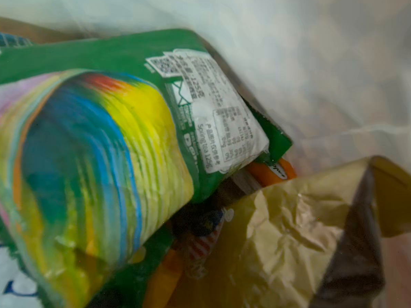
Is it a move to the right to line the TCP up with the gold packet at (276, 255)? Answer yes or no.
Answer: yes
